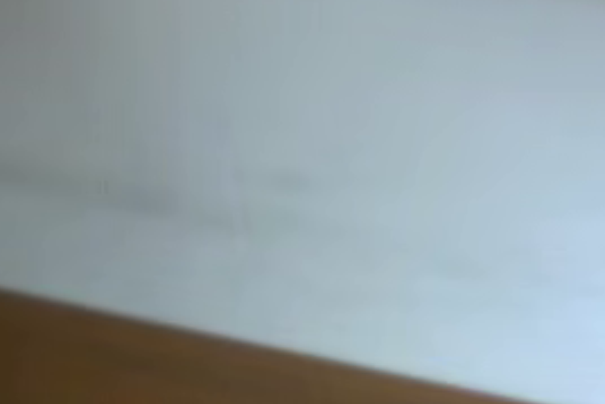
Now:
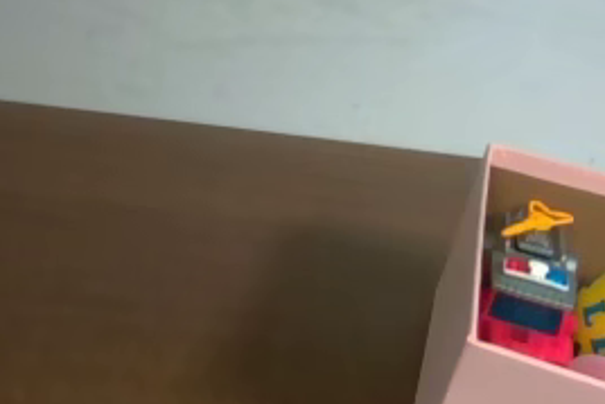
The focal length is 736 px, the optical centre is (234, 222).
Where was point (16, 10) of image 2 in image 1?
[172, 250]
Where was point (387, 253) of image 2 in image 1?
out of view
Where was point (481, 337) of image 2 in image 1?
out of view
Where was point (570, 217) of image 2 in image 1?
out of view
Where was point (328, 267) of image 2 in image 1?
out of view
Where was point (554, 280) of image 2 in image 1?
out of view
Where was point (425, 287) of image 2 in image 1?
out of view
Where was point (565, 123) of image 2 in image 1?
out of view
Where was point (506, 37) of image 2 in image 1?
out of view
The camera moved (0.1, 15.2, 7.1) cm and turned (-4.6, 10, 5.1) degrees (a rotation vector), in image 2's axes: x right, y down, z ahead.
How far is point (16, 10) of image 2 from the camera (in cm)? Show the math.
Same point in image 1: (172, 250)
Lens distortion: small
Corrected for the turn = (172, 250) rotated by (4.6, -10, -5.1) degrees = (40, 202)
Shift in y = 202 − 10 = 192 px
Pixels from centre = 202 − 222 = -20 px
Depth = (focal length × move down − pixels from centre × move ahead) ÷ shift = (736 × 15.2 − (-20) × 7.1) ÷ 192 = (11187.2 − (-142)) ÷ 192 = 11329.2 ÷ 192 = 59.0 cm
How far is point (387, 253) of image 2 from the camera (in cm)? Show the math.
Same point in image 1: out of view, so can't triangulate
Depth by eye ≈ 48.5 cm
